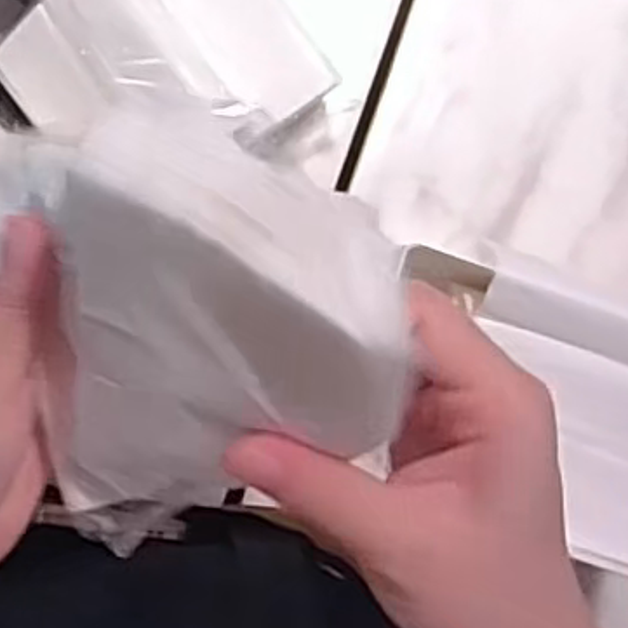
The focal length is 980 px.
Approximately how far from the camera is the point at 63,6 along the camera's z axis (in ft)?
1.577

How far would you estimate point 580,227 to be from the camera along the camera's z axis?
1.943 ft

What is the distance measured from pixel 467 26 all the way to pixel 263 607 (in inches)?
14.09

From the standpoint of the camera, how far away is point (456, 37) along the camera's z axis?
1.905ft

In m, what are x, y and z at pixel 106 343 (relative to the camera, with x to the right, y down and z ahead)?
(-0.056, 0.007, 0.264)

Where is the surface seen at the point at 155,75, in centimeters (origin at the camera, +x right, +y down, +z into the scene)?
(-8.0, -12.1, 48.2)

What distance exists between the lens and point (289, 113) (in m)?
0.510

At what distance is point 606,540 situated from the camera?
513 millimetres

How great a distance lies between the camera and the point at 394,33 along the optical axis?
57.7 cm

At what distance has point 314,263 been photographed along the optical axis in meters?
0.211

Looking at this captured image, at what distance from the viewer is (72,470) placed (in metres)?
0.322

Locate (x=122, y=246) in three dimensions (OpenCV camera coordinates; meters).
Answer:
(-0.045, -0.016, 0.230)

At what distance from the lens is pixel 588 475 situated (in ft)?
1.678
